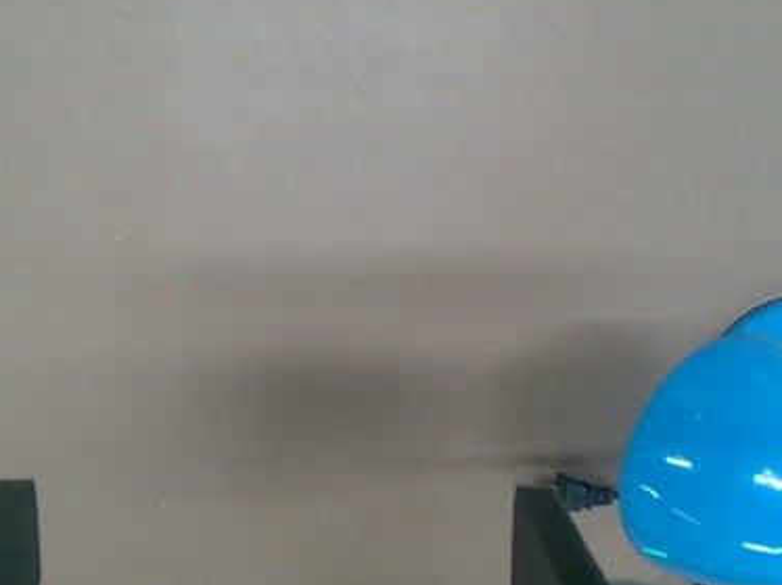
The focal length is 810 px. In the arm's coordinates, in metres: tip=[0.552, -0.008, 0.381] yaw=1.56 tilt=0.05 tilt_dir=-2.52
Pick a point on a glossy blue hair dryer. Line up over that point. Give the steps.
Glossy blue hair dryer: at (757, 483)
Where the gripper would land: (333, 255)
Gap right in the image: about 0.177 m
Gap up in the image: about -0.066 m
Image right, in the arm's axes = (cos(yaw), sin(yaw)) = (cos(1.56), sin(1.56)) = (0.011, 1.000)
Image up, in the arm's axes = (-sin(yaw), cos(yaw)) = (-1.000, 0.011)
Move = gap right * image right + gap up * image up = 0.177 * (0.011, 1.000) + (-0.066) * (-1.000, 0.011) = (0.068, 0.176) m
Target = tip + move = (0.552, -0.008) + (0.068, 0.176) = (0.620, 0.168) m
Length of the move = sqrt(0.068^2 + 0.176^2) = 0.189 m
Lined up before the move (within 0.02 m)? 0.189 >= 0.02, so no
